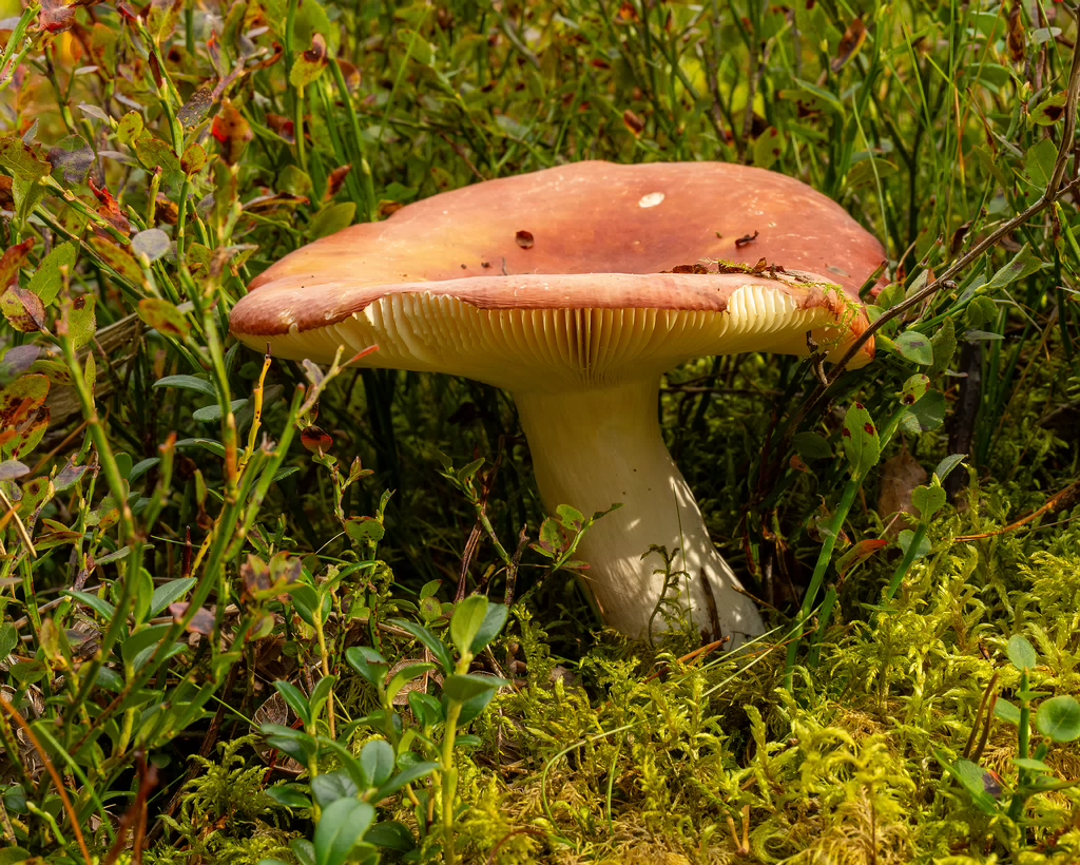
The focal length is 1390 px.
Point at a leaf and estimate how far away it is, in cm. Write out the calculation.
Position in the image: (861, 440)
Endpoints: (855, 403), (865, 473)
Size in pixels = √((865 - 855)² + (473 - 403)²) = 71 px
True size ≈ 1.0 cm
Distance = focal length × true size / size in pixels = 1390 × 1.0 / 71 = 19.6 cm
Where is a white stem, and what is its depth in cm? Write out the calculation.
Position in the image: (650, 512)
Endpoints: (551, 393), (730, 644)
Size in pixels = √((730 - 551)² + (644 - 393)²) = 308 px
True size ≈ 5.5 cm
Distance = focal length × true size / size in pixels = 1390 × 5.5 / 308 = 24.8 cm
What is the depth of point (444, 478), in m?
0.293
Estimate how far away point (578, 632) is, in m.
0.257
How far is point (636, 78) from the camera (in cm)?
31.8
